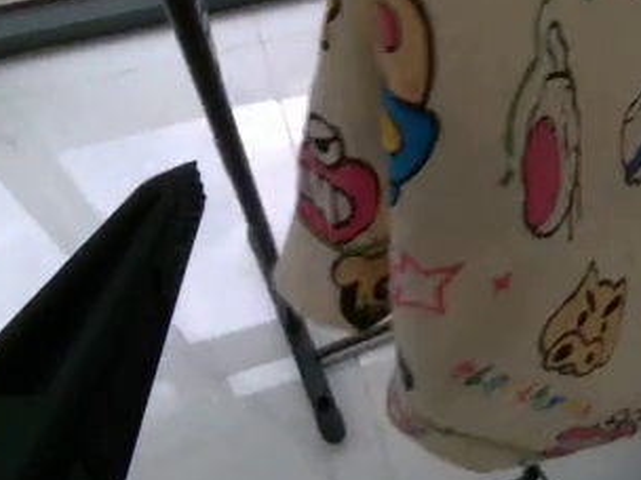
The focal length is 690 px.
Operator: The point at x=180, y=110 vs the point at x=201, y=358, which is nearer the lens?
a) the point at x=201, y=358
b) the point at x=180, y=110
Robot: a)
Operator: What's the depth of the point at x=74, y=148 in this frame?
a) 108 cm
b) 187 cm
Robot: a)
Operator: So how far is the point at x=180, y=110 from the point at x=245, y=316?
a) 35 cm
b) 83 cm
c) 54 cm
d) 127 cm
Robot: a)
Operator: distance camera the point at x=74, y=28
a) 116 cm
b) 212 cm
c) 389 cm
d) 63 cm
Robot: a)
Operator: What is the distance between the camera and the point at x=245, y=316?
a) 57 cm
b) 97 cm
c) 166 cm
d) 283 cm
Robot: b)
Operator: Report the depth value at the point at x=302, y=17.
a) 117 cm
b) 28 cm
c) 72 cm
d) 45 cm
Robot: a)
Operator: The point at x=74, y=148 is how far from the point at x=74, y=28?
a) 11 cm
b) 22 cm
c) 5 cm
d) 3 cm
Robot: b)
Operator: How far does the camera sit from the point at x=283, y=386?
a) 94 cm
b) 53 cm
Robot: a)
